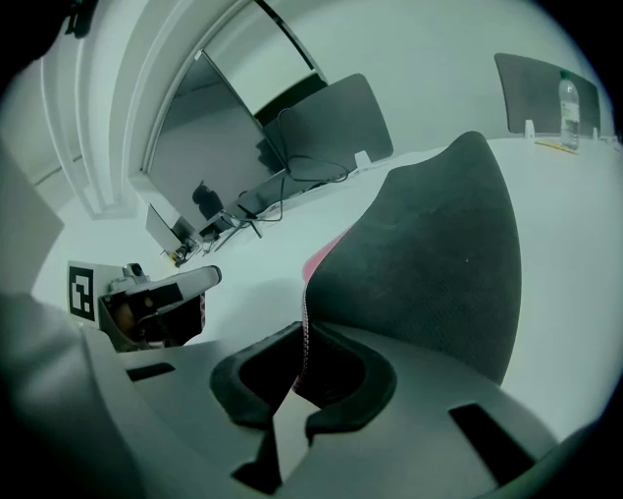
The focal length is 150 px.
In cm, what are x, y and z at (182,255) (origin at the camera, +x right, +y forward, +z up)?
(-110.4, 103.8, -5.7)

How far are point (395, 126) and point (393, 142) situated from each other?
53 millimetres

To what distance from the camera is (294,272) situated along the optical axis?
0.735ft

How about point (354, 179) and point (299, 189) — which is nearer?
point (354, 179)

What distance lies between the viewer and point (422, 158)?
289mm

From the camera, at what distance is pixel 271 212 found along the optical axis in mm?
513

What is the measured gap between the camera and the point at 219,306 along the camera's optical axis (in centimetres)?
26.2

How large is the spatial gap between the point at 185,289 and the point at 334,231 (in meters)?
0.220

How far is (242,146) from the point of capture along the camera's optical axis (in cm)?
28.0

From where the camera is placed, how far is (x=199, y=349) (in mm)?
200

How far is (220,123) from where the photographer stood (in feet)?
0.792

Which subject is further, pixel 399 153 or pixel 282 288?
pixel 399 153

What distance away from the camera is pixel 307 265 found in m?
0.215

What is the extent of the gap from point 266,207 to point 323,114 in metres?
0.383

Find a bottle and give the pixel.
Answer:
[568,102]

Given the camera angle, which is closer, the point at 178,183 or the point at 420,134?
the point at 420,134

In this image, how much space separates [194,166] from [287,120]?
1.009 feet

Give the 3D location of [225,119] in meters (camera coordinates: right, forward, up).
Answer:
(-0.189, 0.234, 0.286)
